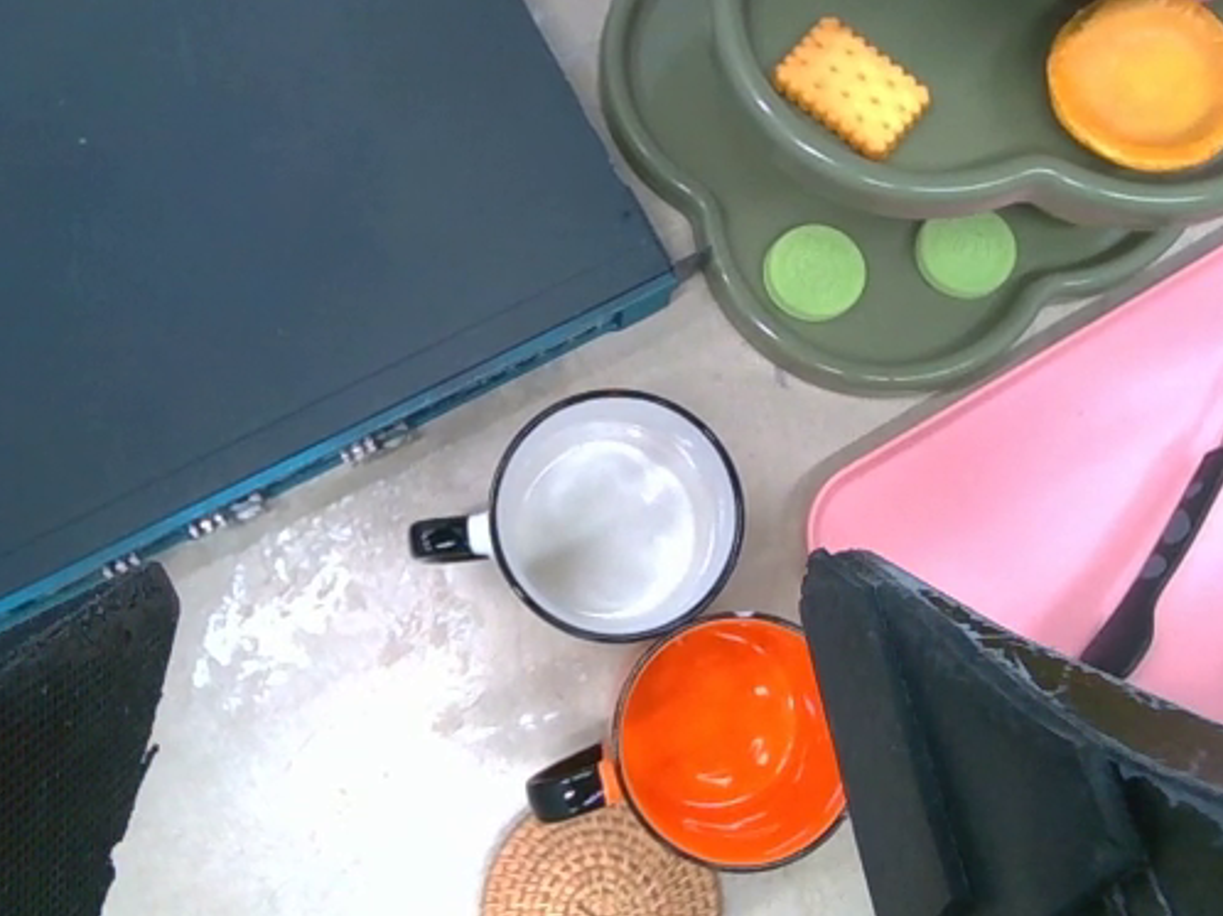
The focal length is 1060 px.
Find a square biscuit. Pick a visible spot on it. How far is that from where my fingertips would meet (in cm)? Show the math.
Where the fingertips would meet: at (505, 575), depth ≈ 14.8 cm
Square biscuit: at (846, 84), depth ≈ 35.0 cm
Ahead = object depth − fingertip depth = 35.0 − 14.8 = 20.2 cm
Right of the fingertips ≈ 10.3 cm
Down from the fingertips ≈ -12.9 cm
Straight-line distance = √(ahead² + right² + down²) = √(20.2² + 10.3² + (-12.9)²) = 26.1 cm
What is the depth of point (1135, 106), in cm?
33.5
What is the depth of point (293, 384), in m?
0.43
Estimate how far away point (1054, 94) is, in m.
0.33
